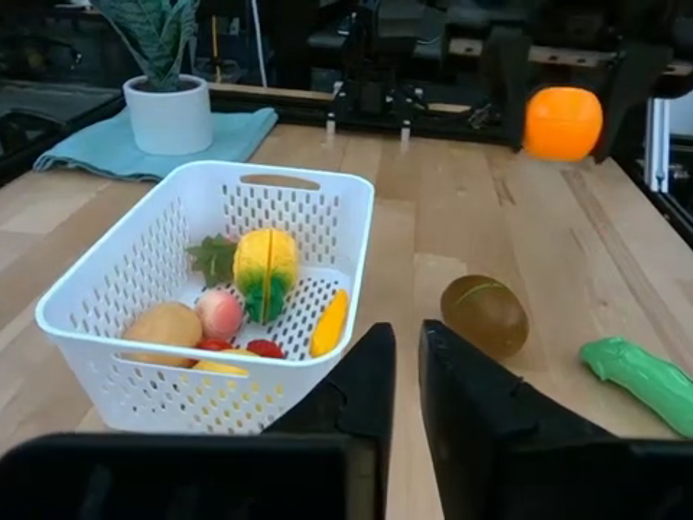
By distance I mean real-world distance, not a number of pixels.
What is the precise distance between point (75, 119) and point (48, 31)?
3488 mm

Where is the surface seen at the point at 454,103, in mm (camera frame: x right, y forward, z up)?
(167, 722, 243)

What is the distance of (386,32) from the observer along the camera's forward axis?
1.944 ft

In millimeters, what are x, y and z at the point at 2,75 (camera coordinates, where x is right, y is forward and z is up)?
(-2450, 3362, 1310)

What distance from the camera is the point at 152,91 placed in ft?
1.795

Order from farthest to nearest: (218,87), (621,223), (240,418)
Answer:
(218,87)
(621,223)
(240,418)

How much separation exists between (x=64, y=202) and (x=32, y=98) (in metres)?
3.315

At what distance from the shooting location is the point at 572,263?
423 mm

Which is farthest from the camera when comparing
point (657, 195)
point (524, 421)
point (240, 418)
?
point (657, 195)

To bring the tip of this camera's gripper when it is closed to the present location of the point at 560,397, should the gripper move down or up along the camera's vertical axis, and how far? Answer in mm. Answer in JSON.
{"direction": "down", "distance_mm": 68}

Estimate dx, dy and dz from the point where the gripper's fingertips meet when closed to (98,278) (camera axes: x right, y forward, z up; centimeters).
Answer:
(-14.6, 14.4, 1.0)

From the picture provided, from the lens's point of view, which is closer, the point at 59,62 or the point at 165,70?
the point at 165,70

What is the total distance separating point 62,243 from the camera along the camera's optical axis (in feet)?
1.325

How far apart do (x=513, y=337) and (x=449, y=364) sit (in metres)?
0.234

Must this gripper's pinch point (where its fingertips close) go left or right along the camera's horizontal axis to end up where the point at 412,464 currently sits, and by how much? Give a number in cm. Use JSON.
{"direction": "right", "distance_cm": 2.3}

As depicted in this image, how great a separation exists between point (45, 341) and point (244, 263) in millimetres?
139

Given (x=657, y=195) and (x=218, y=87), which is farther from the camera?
(x=218, y=87)

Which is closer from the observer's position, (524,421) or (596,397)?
(524,421)

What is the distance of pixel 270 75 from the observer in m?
0.980

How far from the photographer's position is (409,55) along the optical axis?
0.626 m

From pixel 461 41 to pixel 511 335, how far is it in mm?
214

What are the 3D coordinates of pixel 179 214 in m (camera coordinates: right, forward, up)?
(-0.121, 0.343, 0.033)

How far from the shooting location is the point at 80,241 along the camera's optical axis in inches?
16.03

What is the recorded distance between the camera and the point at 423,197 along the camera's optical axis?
0.517 meters

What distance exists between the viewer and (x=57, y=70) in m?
3.387

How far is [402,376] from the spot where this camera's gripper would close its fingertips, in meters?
0.202

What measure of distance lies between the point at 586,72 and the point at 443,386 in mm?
338
